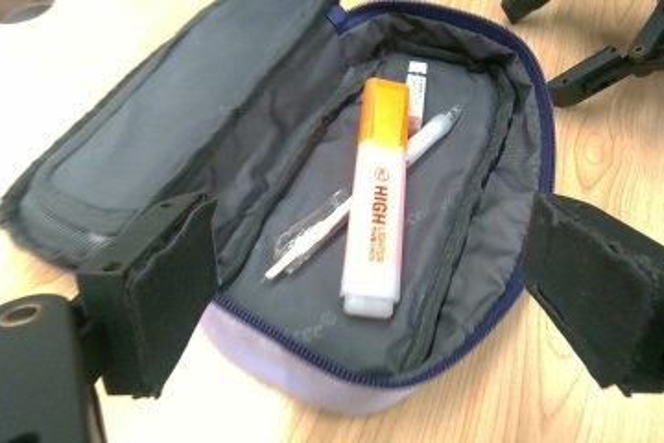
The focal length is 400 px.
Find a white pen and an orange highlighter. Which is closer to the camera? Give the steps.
White pen: pixel (428, 135), depth ~ 22.1 cm
Orange highlighter: pixel (375, 196), depth ~ 18.6 cm
Comparison: 18.6 < 22.1
Answer: orange highlighter
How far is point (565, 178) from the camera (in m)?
0.228
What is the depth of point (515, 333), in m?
0.184
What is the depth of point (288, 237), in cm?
19.2
